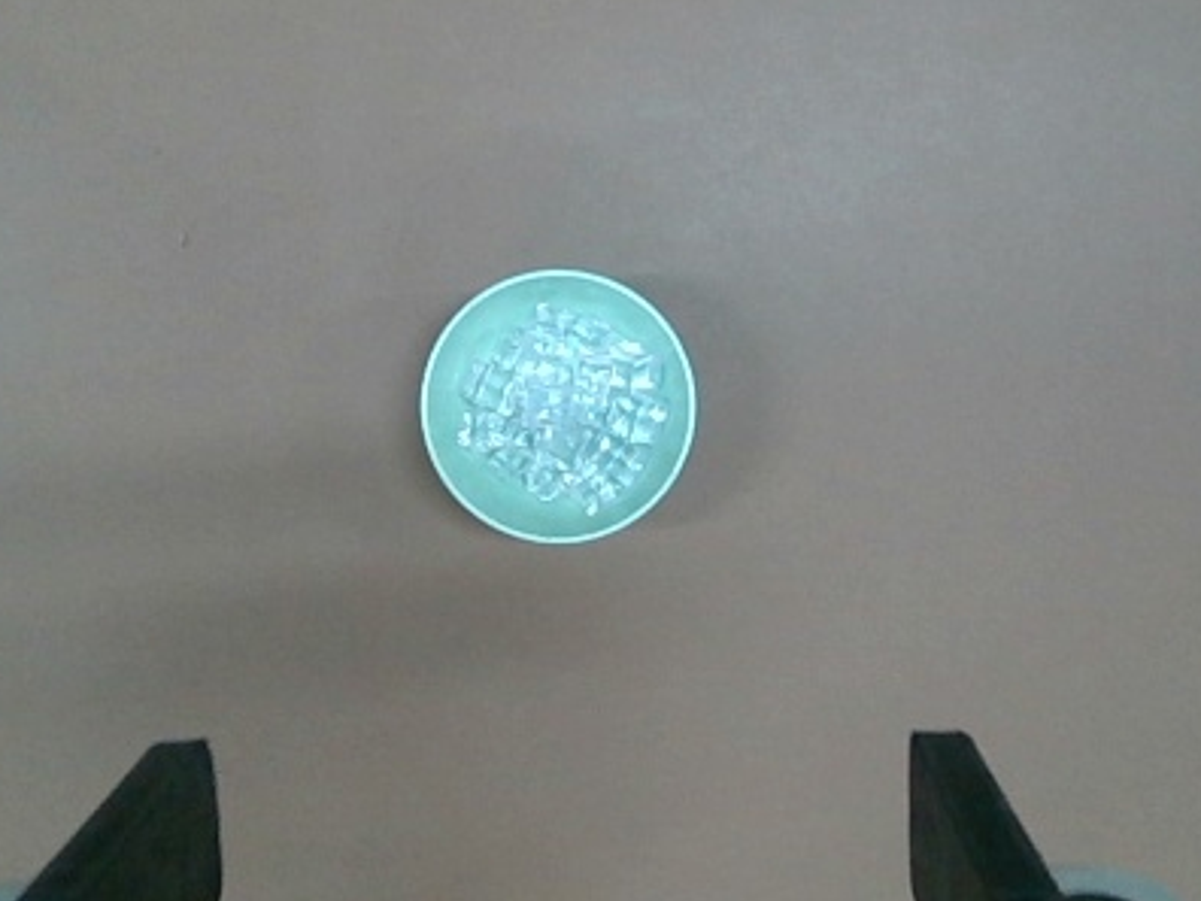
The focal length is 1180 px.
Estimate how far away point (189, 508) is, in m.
0.626
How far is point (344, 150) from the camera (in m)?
0.618
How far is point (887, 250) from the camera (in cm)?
62.6
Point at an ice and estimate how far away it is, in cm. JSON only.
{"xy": [562, 398], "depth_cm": 60.2}
